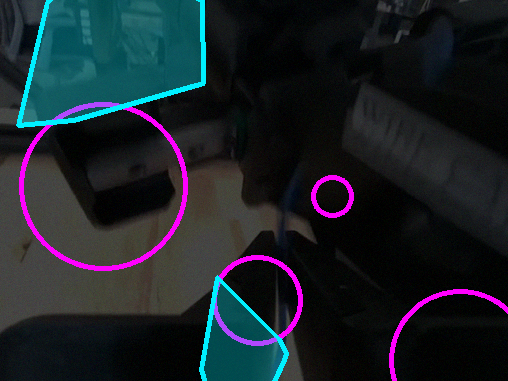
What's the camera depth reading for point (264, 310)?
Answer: 60mm.
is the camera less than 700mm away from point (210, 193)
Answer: Yes.
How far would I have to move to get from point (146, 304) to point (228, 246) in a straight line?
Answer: 115mm.
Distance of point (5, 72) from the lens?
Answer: 451mm.
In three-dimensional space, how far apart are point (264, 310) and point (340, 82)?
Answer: 77mm.
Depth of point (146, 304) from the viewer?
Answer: 316mm.
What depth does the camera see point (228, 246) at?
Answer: 398mm.
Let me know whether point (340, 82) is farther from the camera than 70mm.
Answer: Yes.
